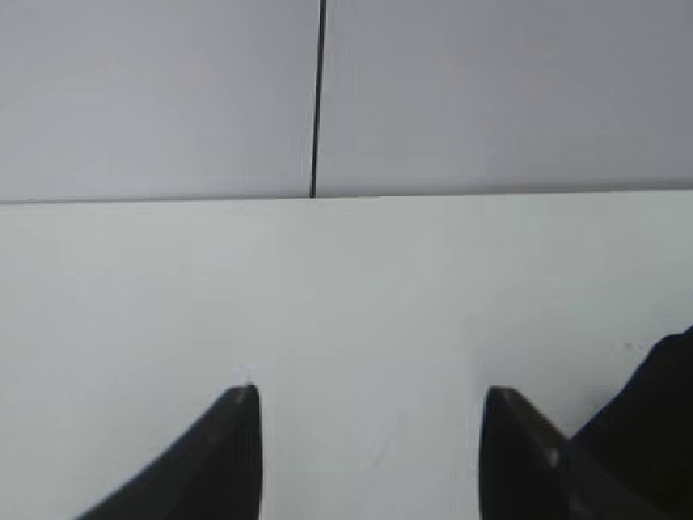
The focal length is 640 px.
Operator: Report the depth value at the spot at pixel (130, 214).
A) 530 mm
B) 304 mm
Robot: A)
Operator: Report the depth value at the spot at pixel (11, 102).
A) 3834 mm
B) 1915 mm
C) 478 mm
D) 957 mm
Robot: C)
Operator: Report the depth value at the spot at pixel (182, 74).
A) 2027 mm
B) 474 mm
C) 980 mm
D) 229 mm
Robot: B)
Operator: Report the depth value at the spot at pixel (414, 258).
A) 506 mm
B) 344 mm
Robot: A)
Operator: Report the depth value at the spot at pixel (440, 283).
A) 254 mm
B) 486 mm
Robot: B)
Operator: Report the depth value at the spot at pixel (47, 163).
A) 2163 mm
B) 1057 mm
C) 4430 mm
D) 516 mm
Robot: D)
